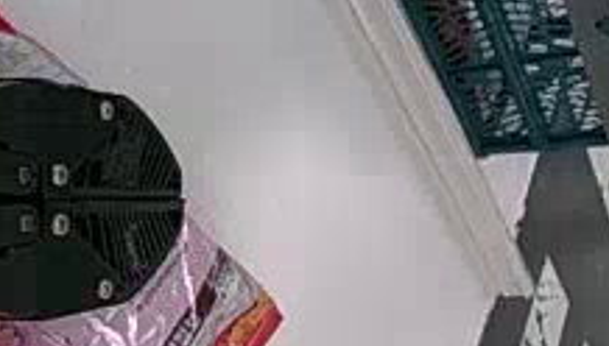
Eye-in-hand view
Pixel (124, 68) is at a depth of 11.6 inches.
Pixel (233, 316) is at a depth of 12.2 inches.
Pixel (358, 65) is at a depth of 16.7 inches.
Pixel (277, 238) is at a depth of 14.2 inches.
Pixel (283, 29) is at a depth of 14.7 inches.
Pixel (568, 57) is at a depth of 16.9 inches.
